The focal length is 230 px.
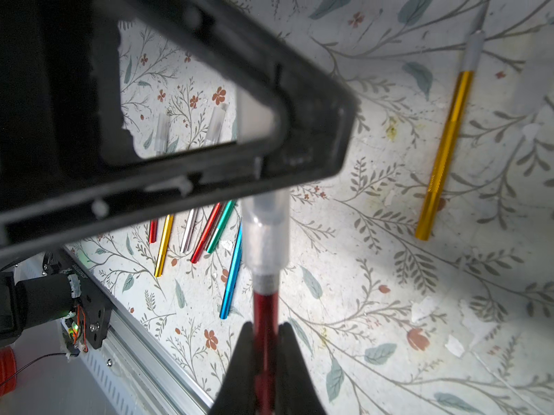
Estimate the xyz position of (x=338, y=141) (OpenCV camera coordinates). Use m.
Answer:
(0.011, -0.012, 0.044)

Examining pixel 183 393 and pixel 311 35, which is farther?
pixel 183 393

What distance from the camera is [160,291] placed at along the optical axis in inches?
10.60

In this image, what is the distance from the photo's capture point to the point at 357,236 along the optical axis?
168 mm

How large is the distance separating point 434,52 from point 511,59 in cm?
3.8

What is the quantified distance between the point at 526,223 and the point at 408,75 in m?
0.103

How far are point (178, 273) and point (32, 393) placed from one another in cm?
50.0

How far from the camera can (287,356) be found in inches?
2.93

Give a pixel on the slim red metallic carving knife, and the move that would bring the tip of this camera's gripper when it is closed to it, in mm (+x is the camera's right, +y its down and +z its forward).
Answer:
(264, 305), offset (-2, -18, -15)

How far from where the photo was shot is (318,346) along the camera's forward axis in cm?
18.1

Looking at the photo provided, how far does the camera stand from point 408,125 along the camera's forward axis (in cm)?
15.3

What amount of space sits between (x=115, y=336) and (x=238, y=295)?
0.761ft

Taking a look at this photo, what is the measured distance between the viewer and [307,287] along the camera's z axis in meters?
0.185

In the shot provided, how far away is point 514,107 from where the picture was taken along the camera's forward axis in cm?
13.0

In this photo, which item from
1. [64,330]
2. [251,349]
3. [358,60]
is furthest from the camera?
[64,330]

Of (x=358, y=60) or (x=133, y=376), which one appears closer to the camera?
(x=358, y=60)

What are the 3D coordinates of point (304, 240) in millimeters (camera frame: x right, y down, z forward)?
(21, 24, 186)

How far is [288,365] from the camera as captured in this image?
0.071 meters

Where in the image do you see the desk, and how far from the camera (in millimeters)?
(379, 287), 161 millimeters
